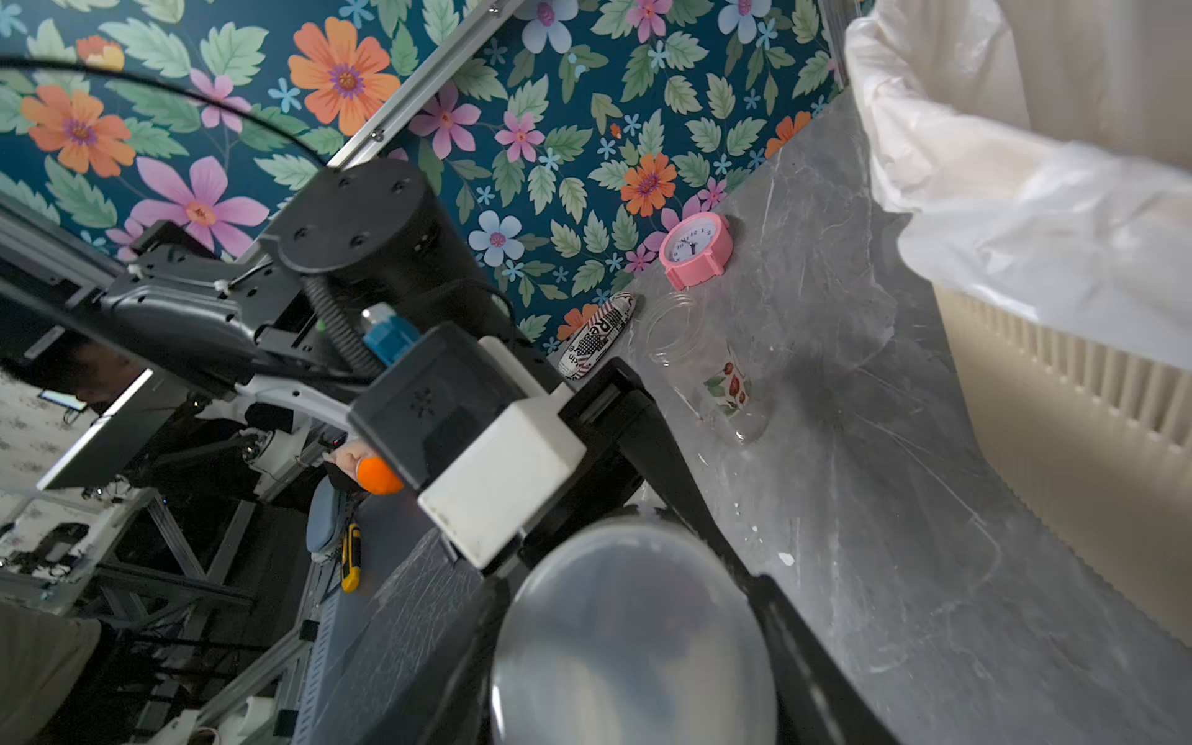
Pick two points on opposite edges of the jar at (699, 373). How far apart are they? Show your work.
Actual size ~ 6.1 cm
Endpoints: (676, 391), (732, 349)
Apparent size = sqrt((732 - 676)**2 + (391 - 349)**2) = 70 px
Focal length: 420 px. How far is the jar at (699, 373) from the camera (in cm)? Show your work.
Distance from the camera = focal length * actual size / apparent size = 420 * 6.1 / 70 = 36.6 cm
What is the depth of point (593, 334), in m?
0.646
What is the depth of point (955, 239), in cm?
11.6
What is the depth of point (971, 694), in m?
0.260
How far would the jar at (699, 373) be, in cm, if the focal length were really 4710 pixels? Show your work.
Distance from the camera = focal length * actual size / apparent size = 4710 * 6.1 / 70 = 410.4 cm
